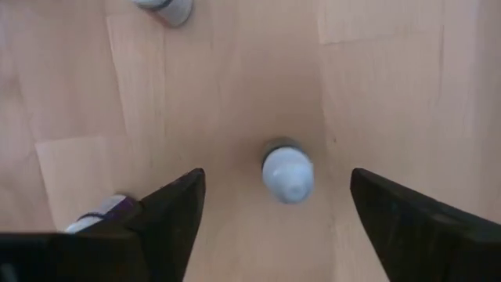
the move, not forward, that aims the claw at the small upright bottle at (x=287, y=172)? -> 0.2 cm to the right, 1.7 cm up
